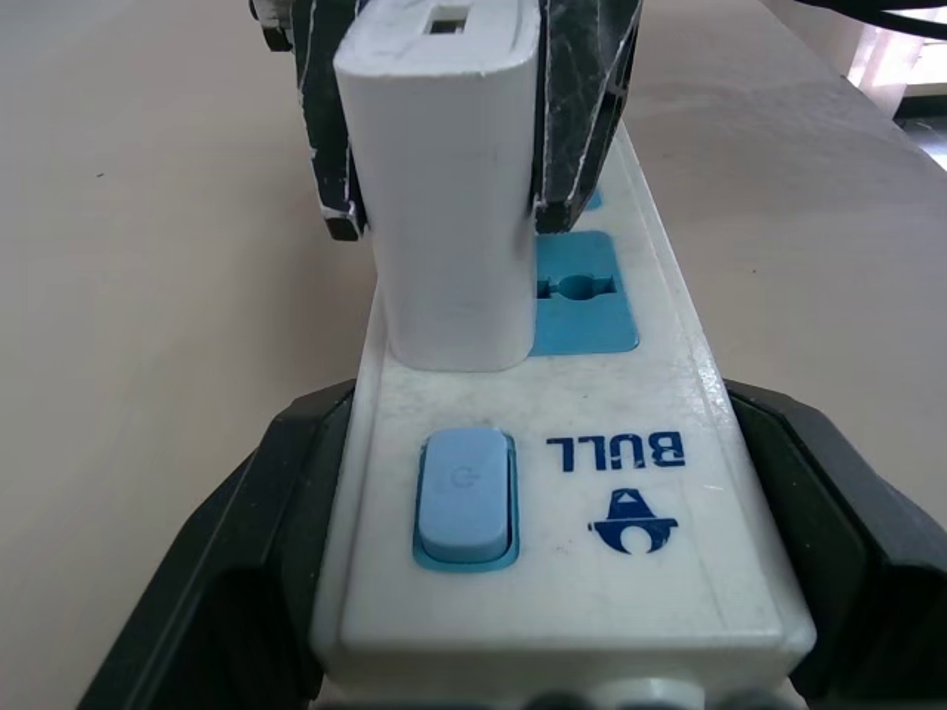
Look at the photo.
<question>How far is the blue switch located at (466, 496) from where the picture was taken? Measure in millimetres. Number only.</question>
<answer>73</answer>
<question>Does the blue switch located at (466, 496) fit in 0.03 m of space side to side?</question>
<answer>yep</answer>
